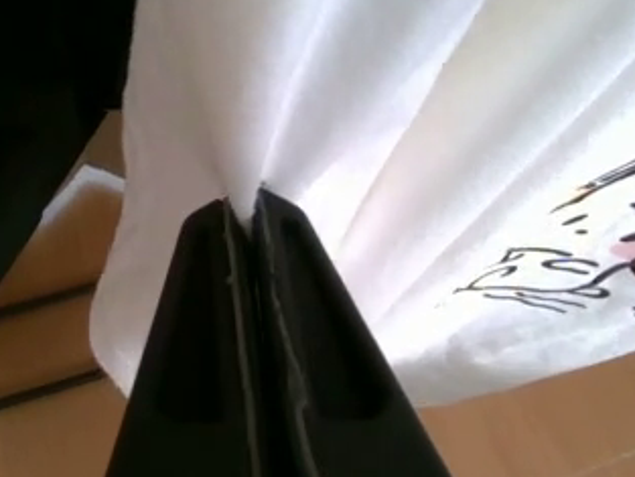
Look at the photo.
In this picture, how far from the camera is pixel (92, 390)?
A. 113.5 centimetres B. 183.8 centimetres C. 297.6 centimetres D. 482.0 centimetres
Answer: A
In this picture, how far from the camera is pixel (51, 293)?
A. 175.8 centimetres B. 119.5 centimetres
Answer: B
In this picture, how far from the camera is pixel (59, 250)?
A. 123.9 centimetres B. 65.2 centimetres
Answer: A
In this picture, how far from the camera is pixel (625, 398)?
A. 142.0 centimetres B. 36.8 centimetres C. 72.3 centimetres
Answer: A
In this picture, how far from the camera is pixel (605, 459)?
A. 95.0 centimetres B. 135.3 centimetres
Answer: B
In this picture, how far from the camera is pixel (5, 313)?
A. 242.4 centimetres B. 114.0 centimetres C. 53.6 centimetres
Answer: B
